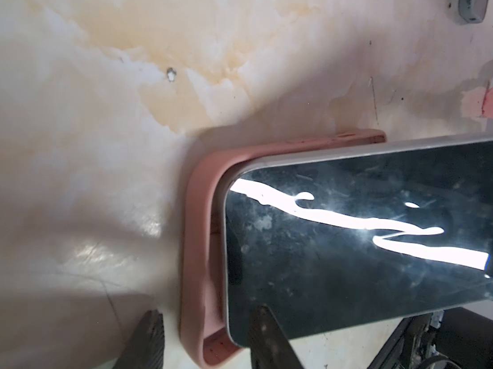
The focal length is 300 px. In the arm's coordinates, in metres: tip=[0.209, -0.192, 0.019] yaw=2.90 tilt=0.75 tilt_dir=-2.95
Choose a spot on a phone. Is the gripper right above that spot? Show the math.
Phone: at (363, 234)
Spot straight below the gripper: (189, 319)
Offset right in the image ≈ 0.058 m
Offset up in the image ≈ 0.021 m
Image right, in the arm's axes = (cos(yaw), sin(yaw)) = (cos(2.90), sin(2.90)) = (-0.971, 0.239)
Image up, in the arm's axes = (-sin(yaw), cos(yaw)) = (-0.239, -0.971)
Move = offset right × image right + offset up × image up = 0.058 × (-0.971, 0.239) + 0.021 × (-0.239, -0.971) = (-0.061, -0.007) m
Target = tip + move = (0.209, -0.192) + (-0.061, -0.007) = (0.148, -0.199) m
Distance to move = √((-0.061)² + (-0.007)²) = 0.061 m
Lined up (within 0.02 m)? 0.061 ≥ 0.02, so no
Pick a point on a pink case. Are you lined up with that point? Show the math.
Pink case: at (206, 342)
Spot straight below the gripper: (189, 319)
Offset right in the image ≈ 0.011 m
Offset up in the image ≈ -0.016 m
Image right, in the arm's axes = (cos(yaw), sin(yaw)) = (cos(2.90), sin(2.90)) = (-0.971, 0.239)
Image up, in the arm's axes = (-sin(yaw), cos(yaw)) = (-0.239, -0.971)
Move = offset right × image right + offset up × image up = 0.011 × (-0.971, 0.239) + (-0.016) × (-0.239, -0.971) = (-0.007, 0.018) m
Target = tip + move = (0.209, -0.192) + (-0.007, 0.018) = (0.202, -0.174) m
Distance to move = √((-0.007)² + 0.018²) = 0.019 m
Lined up (within 0.02 m)? 0.019 < 0.02, so yes
